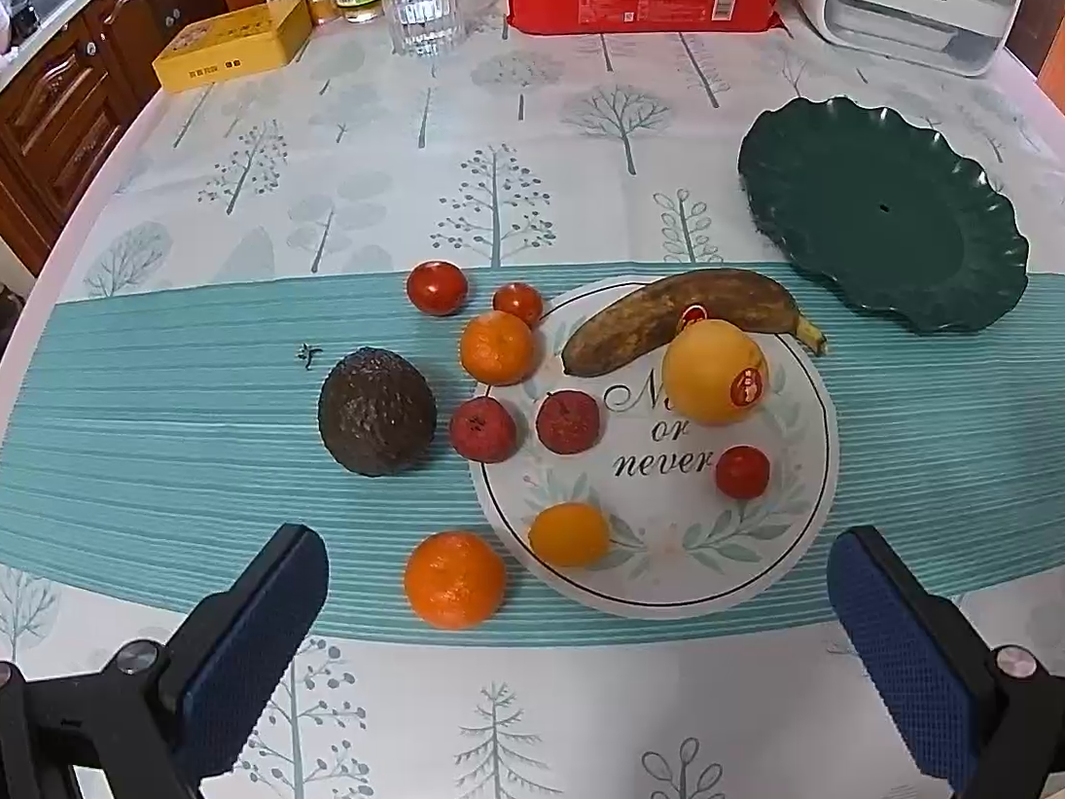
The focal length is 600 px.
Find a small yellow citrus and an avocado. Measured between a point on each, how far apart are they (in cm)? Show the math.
Small yellow citrus: at (570, 535), depth ≈ 26.5 cm
Avocado: at (377, 414), depth ≈ 26.5 cm
Difference across the image ≈ 10.4 cm
Depth difference = 26.5 - 26.5 = 0.0 cm
Distance = sqrt(difference across the image^2 + depth difference^2) = sqrt(10.4^2 + 0.0^2) = 10.4 cm
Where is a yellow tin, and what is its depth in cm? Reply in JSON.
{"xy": [234, 44], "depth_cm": 51.6}
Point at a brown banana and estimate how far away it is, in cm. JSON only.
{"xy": [692, 311], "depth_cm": 32.7}
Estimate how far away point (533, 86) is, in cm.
49.7
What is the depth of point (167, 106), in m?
0.54
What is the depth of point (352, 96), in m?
0.50
